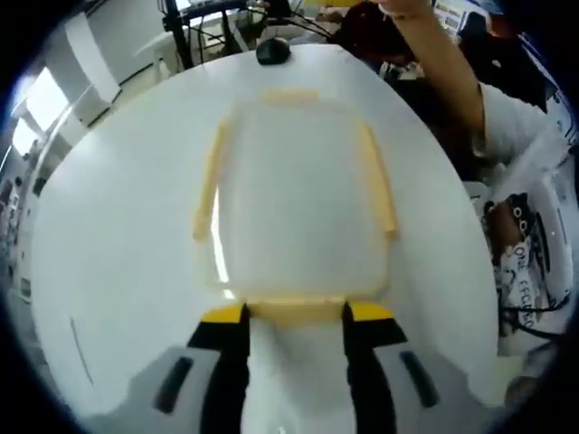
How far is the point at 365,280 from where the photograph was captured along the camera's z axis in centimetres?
12.2

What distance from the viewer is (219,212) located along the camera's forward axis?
144 mm

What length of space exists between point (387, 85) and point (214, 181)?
0.292m

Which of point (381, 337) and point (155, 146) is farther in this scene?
point (155, 146)

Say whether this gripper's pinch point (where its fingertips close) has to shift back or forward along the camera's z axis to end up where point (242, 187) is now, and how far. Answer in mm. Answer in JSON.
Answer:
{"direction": "forward", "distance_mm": 27}

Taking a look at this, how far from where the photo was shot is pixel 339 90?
0.208 m

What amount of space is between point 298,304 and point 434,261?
0.122 m

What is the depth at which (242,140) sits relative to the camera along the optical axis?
0.171m

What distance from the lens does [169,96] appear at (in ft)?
0.727

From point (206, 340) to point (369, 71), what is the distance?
0.392m

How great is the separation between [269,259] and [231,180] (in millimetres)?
75

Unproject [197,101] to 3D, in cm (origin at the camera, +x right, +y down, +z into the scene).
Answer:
(-13.6, -16.1, 20.5)

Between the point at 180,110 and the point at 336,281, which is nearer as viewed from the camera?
the point at 336,281

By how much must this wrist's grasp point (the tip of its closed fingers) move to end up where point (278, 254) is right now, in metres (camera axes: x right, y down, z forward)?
(-0.009, -0.025, 0.006)

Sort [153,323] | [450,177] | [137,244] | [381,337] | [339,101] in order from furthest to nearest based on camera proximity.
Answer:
[339,101] > [450,177] > [137,244] > [153,323] > [381,337]

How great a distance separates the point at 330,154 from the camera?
6.49 inches

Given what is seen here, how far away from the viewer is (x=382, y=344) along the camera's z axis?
0.061 m

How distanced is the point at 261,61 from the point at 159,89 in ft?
0.697

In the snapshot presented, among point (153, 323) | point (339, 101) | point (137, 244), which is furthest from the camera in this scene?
point (339, 101)

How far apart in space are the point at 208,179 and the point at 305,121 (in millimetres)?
112

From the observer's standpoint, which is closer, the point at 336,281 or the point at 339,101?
the point at 336,281

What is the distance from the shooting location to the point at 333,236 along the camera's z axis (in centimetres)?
13.4

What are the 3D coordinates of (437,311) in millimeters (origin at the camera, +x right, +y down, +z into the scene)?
(121, 81, 113)

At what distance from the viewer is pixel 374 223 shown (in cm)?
14.1

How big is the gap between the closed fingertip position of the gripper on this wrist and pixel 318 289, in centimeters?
2.0

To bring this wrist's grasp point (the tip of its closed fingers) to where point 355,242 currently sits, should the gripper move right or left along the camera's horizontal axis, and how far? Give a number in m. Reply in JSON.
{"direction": "right", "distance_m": 0.047}

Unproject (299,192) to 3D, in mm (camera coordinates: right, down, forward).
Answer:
(4, -20, 150)
